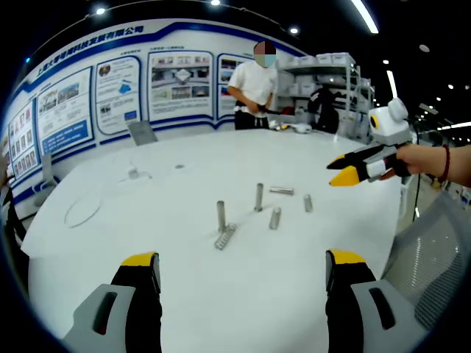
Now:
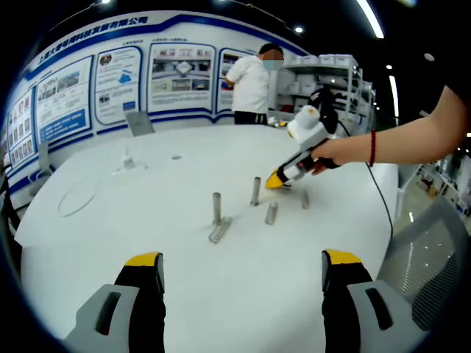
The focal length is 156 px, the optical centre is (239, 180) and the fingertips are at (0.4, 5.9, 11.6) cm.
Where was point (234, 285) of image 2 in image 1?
[239, 289]
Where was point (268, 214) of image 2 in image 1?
[272, 219]
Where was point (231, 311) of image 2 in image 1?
[236, 314]
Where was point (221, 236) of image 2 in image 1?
[226, 242]
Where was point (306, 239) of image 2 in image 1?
[310, 242]
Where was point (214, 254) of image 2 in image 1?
[219, 260]
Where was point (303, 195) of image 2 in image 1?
[306, 198]
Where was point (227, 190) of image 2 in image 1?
[230, 197]
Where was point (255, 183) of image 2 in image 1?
[258, 189]
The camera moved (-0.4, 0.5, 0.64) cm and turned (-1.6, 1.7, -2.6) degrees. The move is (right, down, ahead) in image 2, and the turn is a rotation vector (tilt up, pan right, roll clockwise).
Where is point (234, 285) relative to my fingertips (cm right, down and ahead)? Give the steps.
Same point in image 1: (239, 289)
Lens distortion: too large to triangulate
Depth by eye ≈ 15.6 cm
Right of the camera ≈ -0.7 cm
Down from the camera ≈ 12.6 cm
Offset = (right, down, depth) − fingertips = (-0.7, 12.6, 15.6) − (0.4, 5.9, 11.6) = (-1.1, 6.7, 4.0) cm
Is that point where the fingertips would close? no
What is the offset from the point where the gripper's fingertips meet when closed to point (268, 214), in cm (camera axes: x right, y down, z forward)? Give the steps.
Same point in image 1: (272, 219)
Lens distortion: small
With the camera's turn undone = (272, 219) rotated by (1.6, -1.7, 2.6) degrees = (265, 216)
Disparity in x = 265 − 268 = -3 px, too small to triangulate
Depth by eye ≈ 27.1 cm
Right of the camera ≈ 5.0 cm
Down from the camera ≈ 6.1 cm
Offset = (right, down, depth) − fingertips = (5.0, 6.1, 27.1) − (0.4, 5.9, 11.6) = (4.6, 0.2, 15.5) cm
Is that point where the fingertips would close? no
